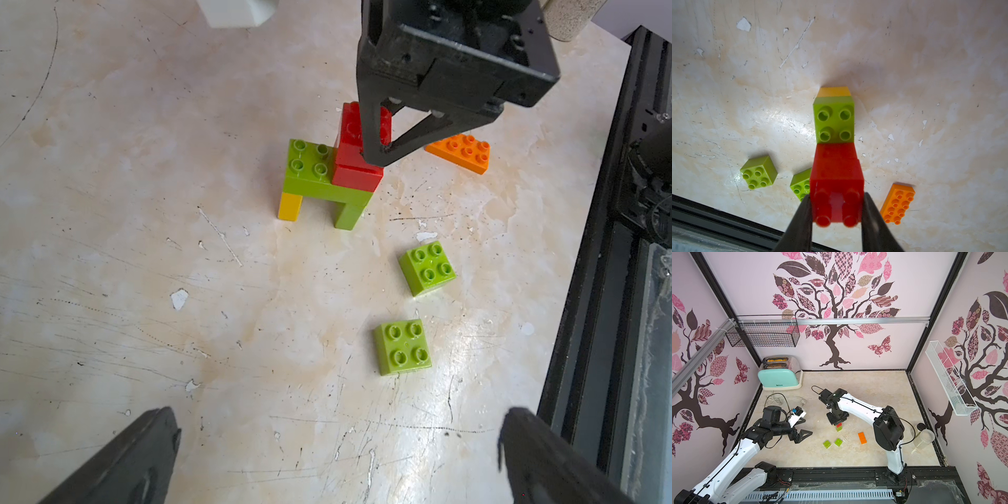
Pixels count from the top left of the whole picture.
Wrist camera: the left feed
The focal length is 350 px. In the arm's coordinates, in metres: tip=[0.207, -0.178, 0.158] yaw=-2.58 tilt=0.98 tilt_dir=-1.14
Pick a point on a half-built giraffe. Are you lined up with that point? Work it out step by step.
Half-built giraffe: at (350, 171)
Going straight down, the gripper lands at: (289, 432)
Offset right in the image ≈ 0.027 m
Offset up in the image ≈ 0.141 m
Image right, in the arm's axes = (cos(yaw), sin(yaw)) = (cos(-2.58), sin(-2.58)) = (-0.846, -0.533)
Image up, in the arm's axes = (-sin(yaw), cos(yaw)) = (0.533, -0.846)
Move = offset right · image right + offset up · image up = 0.027 · (-0.846, -0.533) + 0.141 · (0.533, -0.846) = (0.052, -0.134) m
Target = tip + move = (0.207, -0.178) + (0.052, -0.134) = (0.259, -0.312) m
Length of the move = √(0.052² + (-0.134)²) = 0.144 m
Lined up (within 0.02 m)? 0.144 ≥ 0.02, so no
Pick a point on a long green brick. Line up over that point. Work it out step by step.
Long green brick: at (306, 173)
Going straight down, the gripper lands at: (289, 432)
Offset right in the image ≈ 0.001 m
Offset up in the image ≈ 0.147 m
Image right, in the arm's axes = (cos(yaw), sin(yaw)) = (cos(-2.58), sin(-2.58)) = (-0.846, -0.533)
Image up, in the arm's axes = (-sin(yaw), cos(yaw)) = (0.533, -0.846)
Move = offset right · image right + offset up · image up = 0.001 · (-0.846, -0.533) + 0.147 · (0.533, -0.846) = (0.078, -0.125) m
Target = tip + move = (0.207, -0.178) + (0.078, -0.125) = (0.285, -0.303) m
Length of the move = √(0.078² + (-0.125)²) = 0.147 m
Lined up before the move (within 0.02 m)? 0.147 ≥ 0.02, so no
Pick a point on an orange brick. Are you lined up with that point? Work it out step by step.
Orange brick: at (460, 150)
Going straight down, the gripper lands at: (289, 432)
Offset right in the image ≈ 0.159 m
Offset up in the image ≈ 0.233 m
Image right, in the arm's axes = (cos(yaw), sin(yaw)) = (cos(-2.58), sin(-2.58)) = (-0.846, -0.533)
Image up, in the arm's axes = (-sin(yaw), cos(yaw)) = (0.533, -0.846)
Move = offset right · image right + offset up · image up = 0.159 · (-0.846, -0.533) + 0.233 · (0.533, -0.846) = (-0.010, -0.282) m
Target = tip + move = (0.207, -0.178) + (-0.010, -0.282) = (0.197, -0.460) m
Length of the move = √((-0.010)² + (-0.282)²) = 0.282 m
Lined up (within 0.02 m)? 0.282 ≥ 0.02, so no
